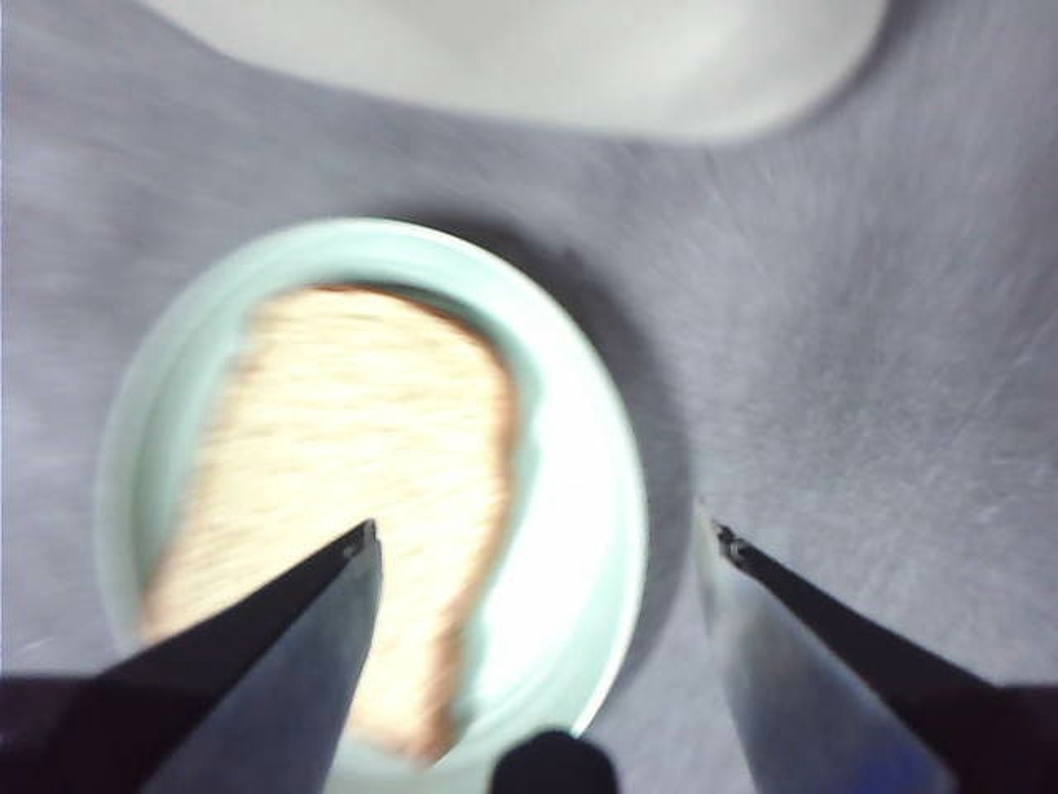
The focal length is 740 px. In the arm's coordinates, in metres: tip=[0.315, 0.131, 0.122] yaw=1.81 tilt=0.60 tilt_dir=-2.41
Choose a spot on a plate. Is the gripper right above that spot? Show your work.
Plate: pixel (587, 463)
Where the gripper would land: (638, 527)
Gap right in the picture ~ -0.018 m
Gap up in the picture ~ 0.020 m
Picture right, in the arm's axes = (cos(yaw), sin(yaw)) = (cos(1.81), sin(1.81)) = (-0.237, 0.972)
Picture up, in the arm's axes = (-sin(yaw), cos(yaw)) = (-0.972, -0.237)
Move = gap right * picture right + gap up * picture up = -0.018 * (-0.237, 0.972) + 0.020 * (-0.972, -0.237) = (-0.015, -0.022) m
Goal = tip + move = (0.315, 0.131) + (-0.015, -0.022) = (0.300, 0.109) m
Distance to move = sqrt((-0.015)**2 + (-0.022)**2) = 0.027 m
Lined up (within 0.02 m)? 0.027 >= 0.02, so no
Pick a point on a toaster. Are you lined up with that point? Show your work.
Toaster: pixel (546, 60)
Where the gripper would land: (638, 527)
Gap right in the picture ~ -0.013 m
Gap up in the picture ~ 0.120 m
Picture right, in the arm's axes = (cos(yaw), sin(yaw)) = (cos(1.81), sin(1.81)) = (-0.237, 0.972)
Picture up, in the arm's axes = (-sin(yaw), cos(yaw)) = (-0.972, -0.237)
Move = gap right * picture right + gap up * picture up = -0.013 * (-0.237, 0.972) + 0.120 * (-0.972, -0.237) = (-0.114, -0.041) m
Goal = tip + move = (0.315, 0.131) + (-0.114, -0.041) = (0.201, 0.090) m
Distance to move = sqrt((-0.114)**2 + (-0.041)**2) = 0.121 m
Lined up (within 0.02 m)? 0.121 >= 0.02, so no
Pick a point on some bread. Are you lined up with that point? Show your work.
Bread: pixel (356, 482)
Where the gripper would land: (638, 527)
Gap right in the picture ~ -0.094 m
Gap up in the picture ~ 0.014 m
Picture right, in the arm's axes = (cos(yaw), sin(yaw)) = (cos(1.81), sin(1.81)) = (-0.237, 0.972)
Picture up, in the arm's axes = (-sin(yaw), cos(yaw)) = (-0.972, -0.237)
Move = gap right * picture right + gap up * picture up = -0.094 * (-0.237, 0.972) + 0.014 * (-0.972, -0.237) = (0.009, -0.095) m
Goal = tip + move = (0.315, 0.131) + (0.009, -0.095) = (0.324, 0.036) m
Distance to move = sqrt(0.009**2 + (-0.095)**2) = 0.095 m
Lined up (within 0.02 m)? 0.095 >= 0.02, so no
